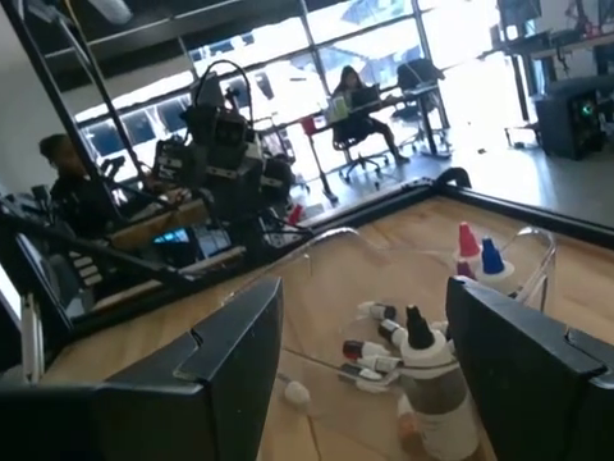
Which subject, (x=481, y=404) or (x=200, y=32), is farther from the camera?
(x=200, y=32)

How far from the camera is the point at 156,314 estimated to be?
0.721 m

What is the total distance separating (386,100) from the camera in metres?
3.870

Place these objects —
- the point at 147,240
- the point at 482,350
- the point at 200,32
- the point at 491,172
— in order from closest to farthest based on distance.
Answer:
the point at 482,350 → the point at 147,240 → the point at 491,172 → the point at 200,32

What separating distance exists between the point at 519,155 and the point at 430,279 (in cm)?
379.3

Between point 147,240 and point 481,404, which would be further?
point 147,240

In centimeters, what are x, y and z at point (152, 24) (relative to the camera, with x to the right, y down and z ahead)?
(-138.0, -185.1, 381.4)

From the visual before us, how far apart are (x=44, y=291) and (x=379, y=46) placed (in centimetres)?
398.5

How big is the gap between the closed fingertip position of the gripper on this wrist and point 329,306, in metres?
0.423

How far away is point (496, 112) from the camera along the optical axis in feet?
12.647

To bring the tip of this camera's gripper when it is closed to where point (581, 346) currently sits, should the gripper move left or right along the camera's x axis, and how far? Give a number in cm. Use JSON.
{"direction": "right", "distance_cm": 2.7}

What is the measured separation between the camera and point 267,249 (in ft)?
2.515

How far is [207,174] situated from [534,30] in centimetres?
374.4

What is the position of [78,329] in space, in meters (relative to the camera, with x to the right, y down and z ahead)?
(-0.390, 0.170, 0.737)

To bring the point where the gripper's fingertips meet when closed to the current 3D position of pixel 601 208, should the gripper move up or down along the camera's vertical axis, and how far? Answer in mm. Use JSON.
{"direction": "up", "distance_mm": 150}

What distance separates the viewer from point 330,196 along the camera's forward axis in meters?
3.709

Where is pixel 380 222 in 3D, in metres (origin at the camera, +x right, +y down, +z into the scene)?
(0.135, -0.015, 0.750)

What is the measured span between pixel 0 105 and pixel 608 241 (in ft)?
12.682

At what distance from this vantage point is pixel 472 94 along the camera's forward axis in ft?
12.950

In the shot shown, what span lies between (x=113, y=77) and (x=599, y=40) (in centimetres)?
389.8

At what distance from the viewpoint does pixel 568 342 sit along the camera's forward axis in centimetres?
6.5

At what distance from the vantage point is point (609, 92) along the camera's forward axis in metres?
2.897

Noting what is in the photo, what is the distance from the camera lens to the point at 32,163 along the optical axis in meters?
3.252

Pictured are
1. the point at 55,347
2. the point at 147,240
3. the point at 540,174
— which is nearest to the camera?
the point at 55,347

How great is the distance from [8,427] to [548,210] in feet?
1.987

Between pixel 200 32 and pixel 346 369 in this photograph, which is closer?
pixel 346 369

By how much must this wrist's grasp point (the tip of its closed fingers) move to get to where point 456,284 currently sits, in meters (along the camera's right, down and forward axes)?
(0.019, -0.005, -0.009)
